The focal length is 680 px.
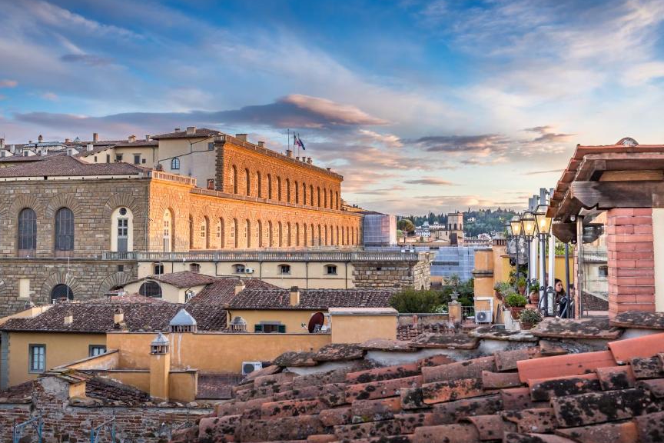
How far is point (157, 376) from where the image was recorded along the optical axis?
13.7 metres

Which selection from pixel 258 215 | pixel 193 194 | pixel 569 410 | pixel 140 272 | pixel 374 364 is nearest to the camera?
pixel 569 410

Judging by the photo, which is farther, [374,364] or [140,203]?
[140,203]

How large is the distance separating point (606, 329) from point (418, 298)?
82.3ft

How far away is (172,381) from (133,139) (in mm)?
39791

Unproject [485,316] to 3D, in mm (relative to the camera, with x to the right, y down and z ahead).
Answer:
(3593, 2223, 15885)

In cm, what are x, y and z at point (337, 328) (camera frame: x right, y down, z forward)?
(12, 215, 1379)

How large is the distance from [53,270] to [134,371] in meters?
26.2

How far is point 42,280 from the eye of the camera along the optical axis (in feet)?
125

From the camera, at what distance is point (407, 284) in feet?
111

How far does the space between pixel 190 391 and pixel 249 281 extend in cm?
1586

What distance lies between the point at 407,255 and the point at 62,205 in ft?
64.4

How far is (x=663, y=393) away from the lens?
267 centimetres

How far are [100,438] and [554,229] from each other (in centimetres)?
834

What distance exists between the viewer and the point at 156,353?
1375cm

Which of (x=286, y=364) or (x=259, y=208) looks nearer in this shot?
(x=286, y=364)

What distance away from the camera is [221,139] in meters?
47.8

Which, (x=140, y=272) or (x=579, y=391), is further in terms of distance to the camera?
(x=140, y=272)

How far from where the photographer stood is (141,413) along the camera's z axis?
11.5 meters

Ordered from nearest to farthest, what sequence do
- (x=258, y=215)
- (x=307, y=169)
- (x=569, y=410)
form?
(x=569, y=410)
(x=258, y=215)
(x=307, y=169)

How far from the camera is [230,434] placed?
370cm

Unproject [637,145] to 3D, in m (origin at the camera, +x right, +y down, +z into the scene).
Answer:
(2.26, -0.56, 4.97)

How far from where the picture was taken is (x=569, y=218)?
8.28 metres
